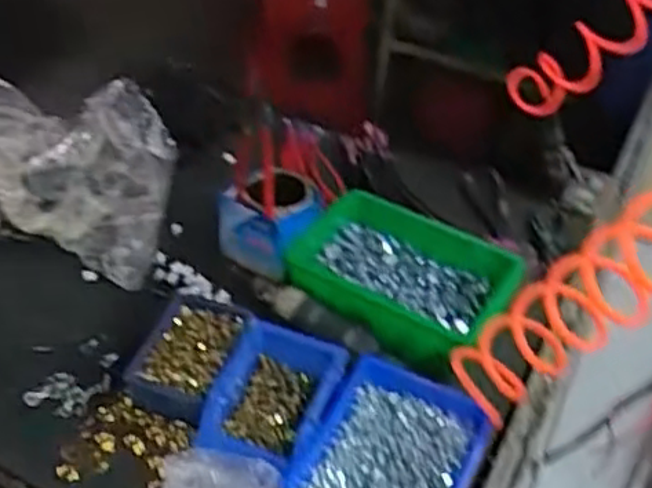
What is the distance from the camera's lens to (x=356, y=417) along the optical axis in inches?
32.71

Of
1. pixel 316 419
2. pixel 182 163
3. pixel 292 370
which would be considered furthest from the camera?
pixel 182 163

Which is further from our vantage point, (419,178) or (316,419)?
(419,178)

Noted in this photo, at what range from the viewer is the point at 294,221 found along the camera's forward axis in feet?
3.286

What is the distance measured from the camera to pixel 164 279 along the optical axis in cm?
100.1

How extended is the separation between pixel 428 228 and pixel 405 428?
315mm

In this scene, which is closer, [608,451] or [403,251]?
[608,451]

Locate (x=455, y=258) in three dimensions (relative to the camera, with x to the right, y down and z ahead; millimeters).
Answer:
(163, 19, 1041)

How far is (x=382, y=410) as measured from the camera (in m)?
0.839

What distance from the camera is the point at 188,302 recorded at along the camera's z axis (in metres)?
0.929

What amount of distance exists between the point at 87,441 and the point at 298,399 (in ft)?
0.723

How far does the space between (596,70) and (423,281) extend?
42.5cm

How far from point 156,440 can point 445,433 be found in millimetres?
294

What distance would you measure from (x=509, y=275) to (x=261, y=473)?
382mm

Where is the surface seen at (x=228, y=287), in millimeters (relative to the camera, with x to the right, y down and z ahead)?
(-120, 53, 995)

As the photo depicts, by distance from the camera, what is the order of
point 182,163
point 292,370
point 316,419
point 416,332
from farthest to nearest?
point 182,163 > point 416,332 > point 292,370 > point 316,419

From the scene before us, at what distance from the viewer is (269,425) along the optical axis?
834mm

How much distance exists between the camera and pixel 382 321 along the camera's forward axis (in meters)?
0.960

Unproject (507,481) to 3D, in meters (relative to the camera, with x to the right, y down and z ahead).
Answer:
(0.188, 0.246, 0.843)

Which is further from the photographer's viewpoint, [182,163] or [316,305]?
[182,163]

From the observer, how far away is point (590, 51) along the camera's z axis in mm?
1147

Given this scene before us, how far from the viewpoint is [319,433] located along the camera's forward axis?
78.3 cm

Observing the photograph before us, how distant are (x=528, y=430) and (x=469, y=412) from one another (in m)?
0.114
